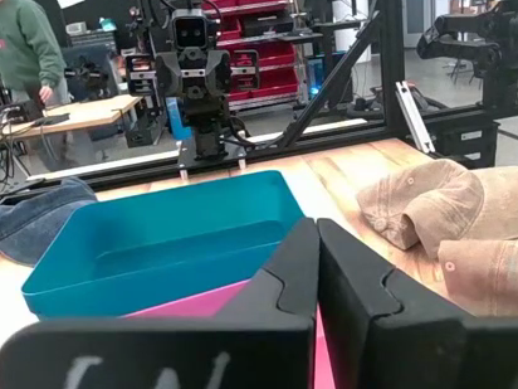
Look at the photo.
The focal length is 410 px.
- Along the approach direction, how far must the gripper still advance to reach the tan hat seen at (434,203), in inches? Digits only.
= 10.6
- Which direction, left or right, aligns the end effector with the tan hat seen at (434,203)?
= right
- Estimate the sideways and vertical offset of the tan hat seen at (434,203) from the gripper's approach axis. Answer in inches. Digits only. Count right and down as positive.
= (5.5, 4.5)
